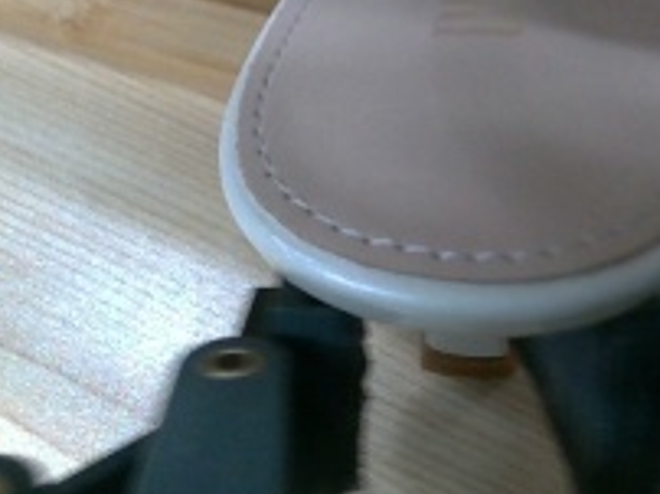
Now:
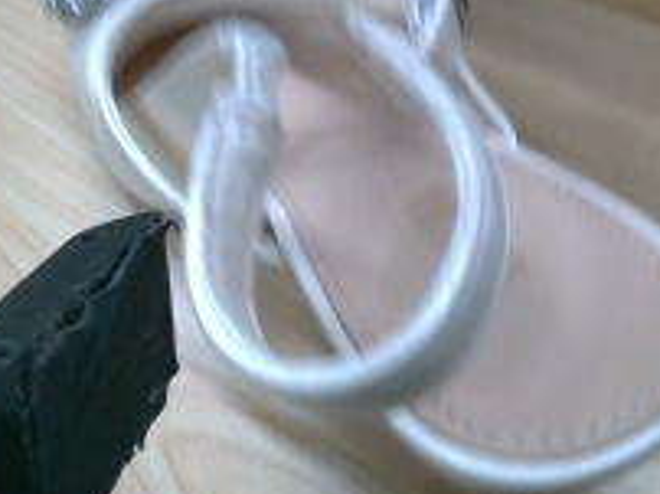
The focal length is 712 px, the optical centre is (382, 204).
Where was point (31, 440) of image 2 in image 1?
on the gripper
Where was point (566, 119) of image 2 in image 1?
out of view
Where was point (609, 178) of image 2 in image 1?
out of view
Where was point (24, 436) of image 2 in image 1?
on the gripper
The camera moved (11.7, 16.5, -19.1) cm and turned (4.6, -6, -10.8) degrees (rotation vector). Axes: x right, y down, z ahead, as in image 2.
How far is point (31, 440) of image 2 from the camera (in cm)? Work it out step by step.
Same point in image 1: it moves with the camera, so can't triangulate
Estimated depth: about 6.1 cm
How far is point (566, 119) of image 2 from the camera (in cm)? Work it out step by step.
Same point in image 1: out of view, so can't triangulate
Estimated depth: about 20.9 cm
